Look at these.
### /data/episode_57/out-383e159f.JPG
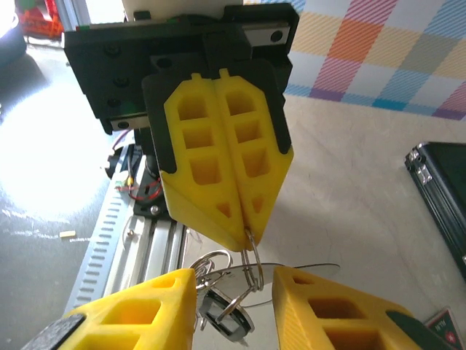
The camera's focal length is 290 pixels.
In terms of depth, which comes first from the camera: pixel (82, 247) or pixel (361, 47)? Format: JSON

{"result": "pixel (82, 247)"}

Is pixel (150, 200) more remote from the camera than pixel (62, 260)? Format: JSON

{"result": true}

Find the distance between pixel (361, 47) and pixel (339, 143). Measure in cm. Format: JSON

{"result_cm": 23.0}

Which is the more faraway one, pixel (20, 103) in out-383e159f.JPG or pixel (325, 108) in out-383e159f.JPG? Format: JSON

{"result": "pixel (325, 108) in out-383e159f.JPG"}

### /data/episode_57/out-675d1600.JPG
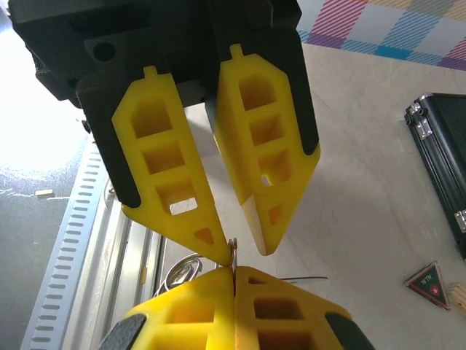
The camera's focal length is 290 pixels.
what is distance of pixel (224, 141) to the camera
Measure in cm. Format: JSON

{"result_cm": 12.0}

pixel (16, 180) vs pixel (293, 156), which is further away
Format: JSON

{"result": "pixel (16, 180)"}

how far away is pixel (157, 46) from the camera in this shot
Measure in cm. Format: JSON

{"result_cm": 8.4}

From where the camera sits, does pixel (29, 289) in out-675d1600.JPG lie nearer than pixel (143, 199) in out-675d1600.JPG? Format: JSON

{"result": false}

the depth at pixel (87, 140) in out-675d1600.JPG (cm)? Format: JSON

{"result_cm": 43.2}

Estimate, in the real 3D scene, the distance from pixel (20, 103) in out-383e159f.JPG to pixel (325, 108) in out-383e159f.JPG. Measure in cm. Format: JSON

{"result_cm": 63.5}

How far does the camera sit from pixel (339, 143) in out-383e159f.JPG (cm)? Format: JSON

{"result_cm": 60.2}

